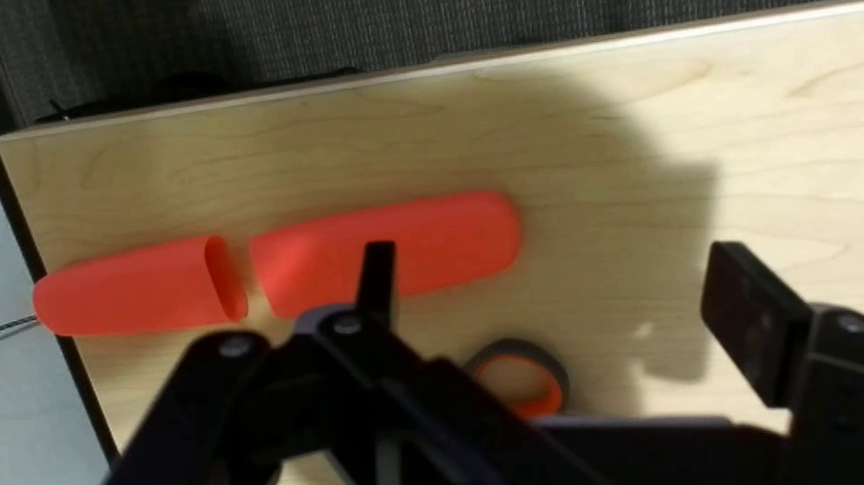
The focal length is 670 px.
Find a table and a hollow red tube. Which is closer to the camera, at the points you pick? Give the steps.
Table: pixel (848, 155), depth: about 24.6 cm
Hollow red tube: pixel (127, 291), depth: about 30.9 cm
Depths: 24.6 < 30.9
Closer: table
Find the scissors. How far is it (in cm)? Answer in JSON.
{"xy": [545, 402], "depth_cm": 30.3}
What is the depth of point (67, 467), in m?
1.330
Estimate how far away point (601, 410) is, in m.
0.306
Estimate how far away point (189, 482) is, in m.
0.083
